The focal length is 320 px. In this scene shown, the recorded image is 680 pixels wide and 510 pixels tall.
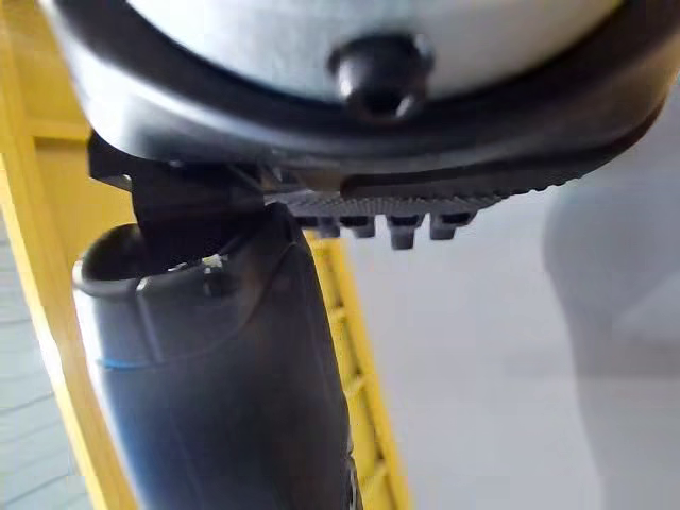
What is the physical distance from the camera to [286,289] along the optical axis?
68 millimetres

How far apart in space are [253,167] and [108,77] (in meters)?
0.03

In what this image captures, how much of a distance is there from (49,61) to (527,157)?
0.20 m

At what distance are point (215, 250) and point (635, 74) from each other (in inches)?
3.27

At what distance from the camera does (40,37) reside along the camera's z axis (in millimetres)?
136

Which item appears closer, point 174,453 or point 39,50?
point 174,453

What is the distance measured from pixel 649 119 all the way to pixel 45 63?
8.56 inches

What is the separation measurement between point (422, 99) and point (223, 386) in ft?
0.21

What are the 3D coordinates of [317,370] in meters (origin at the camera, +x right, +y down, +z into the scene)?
(-0.007, 0.025, 0.073)

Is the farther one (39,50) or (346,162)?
(39,50)

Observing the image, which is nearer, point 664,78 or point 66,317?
point 664,78

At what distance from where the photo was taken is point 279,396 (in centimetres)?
6.5

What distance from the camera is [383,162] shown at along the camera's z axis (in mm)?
62

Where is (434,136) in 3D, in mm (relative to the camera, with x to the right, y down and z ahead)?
(16, -23, 60)

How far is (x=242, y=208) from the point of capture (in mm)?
69

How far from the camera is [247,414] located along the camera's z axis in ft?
0.20

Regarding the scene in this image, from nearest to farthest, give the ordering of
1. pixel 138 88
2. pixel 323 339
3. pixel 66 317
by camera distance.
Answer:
pixel 138 88 < pixel 323 339 < pixel 66 317

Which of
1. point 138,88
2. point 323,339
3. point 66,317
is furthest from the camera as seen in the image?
point 66,317

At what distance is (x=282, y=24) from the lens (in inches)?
1.76

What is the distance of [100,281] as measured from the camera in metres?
0.06

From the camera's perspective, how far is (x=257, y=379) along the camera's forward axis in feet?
0.20

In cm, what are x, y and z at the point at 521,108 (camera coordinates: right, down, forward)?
(3.2, -2.8, 5.9)

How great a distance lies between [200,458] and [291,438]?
1.7 centimetres
